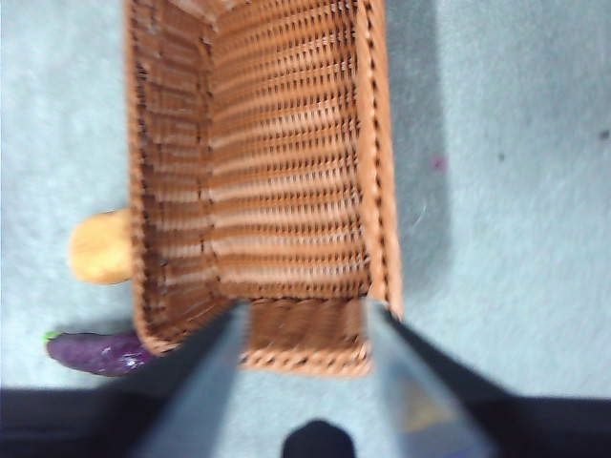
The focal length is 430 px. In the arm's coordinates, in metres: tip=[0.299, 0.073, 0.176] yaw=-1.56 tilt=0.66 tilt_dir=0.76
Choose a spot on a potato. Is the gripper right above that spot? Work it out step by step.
Potato: pixel (100, 248)
Going straight down, the gripper lands at: (312, 310)
Error right in the image ≈ -0.241 m
Error up in the image ≈ 0.028 m
Image right, in the arm's axes = (cos(yaw), sin(yaw)) = (cos(-1.56), sin(-1.56)) = (0.011, -1.000)
Image up, in the arm's axes = (-sin(yaw), cos(yaw)) = (1.000, 0.011)
Move = error right · image right + error up · image up = -0.241 · (0.011, -1.000) + 0.028 · (1.000, 0.011) = (0.025, 0.241) m
New position = tip + move = (0.299, 0.073) + (0.025, 0.241) = (0.324, 0.314) m
Distance to move = √(0.025² + 0.241²) = 0.242 m
Lined up (within 0.02 m)? 0.242 ≥ 0.02, so no
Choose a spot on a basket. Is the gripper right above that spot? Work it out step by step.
Basket: pixel (287, 172)
Going straight down, the gripper lands at: (312, 310)
Error right in the image ≈ -0.086 m
Error up in the image ≈ 0.079 m
Image right, in the arm's axes = (cos(yaw), sin(yaw)) = (cos(-1.56), sin(-1.56)) = (0.011, -1.000)
Image up, in the arm's axes = (-sin(yaw), cos(yaw)) = (1.000, 0.011)
Move = error right · image right + error up · image up = -0.086 · (0.011, -1.000) + 0.079 · (1.000, 0.011) = (0.078, 0.087) m
New position = tip + move = (0.299, 0.073) + (0.078, 0.087) = (0.377, 0.160) m
Distance to move = √(0.078² + 0.087²) = 0.117 m
Lined up (within 0.02 m)? 0.117 ≥ 0.02, so no
